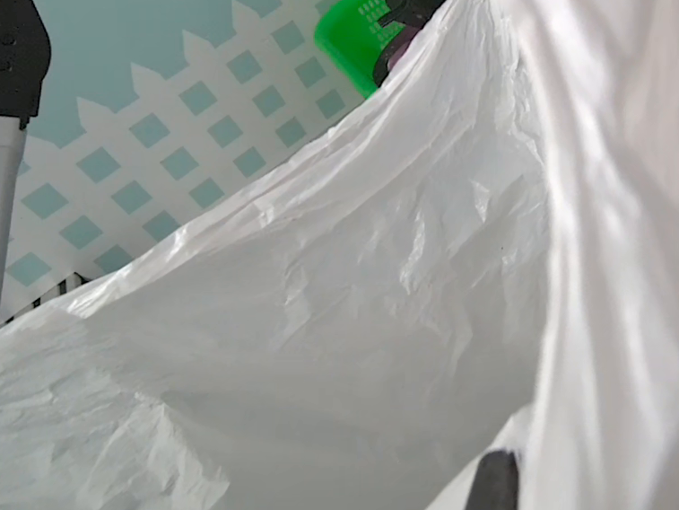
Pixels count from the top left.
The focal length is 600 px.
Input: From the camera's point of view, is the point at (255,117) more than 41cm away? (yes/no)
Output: yes
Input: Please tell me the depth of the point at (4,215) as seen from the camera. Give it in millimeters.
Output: 414mm
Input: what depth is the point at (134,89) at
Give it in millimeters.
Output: 725mm
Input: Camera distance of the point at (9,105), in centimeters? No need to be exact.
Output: 39cm
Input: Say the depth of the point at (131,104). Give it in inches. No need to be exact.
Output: 29in
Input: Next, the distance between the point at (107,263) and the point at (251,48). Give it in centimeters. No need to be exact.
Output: 29cm
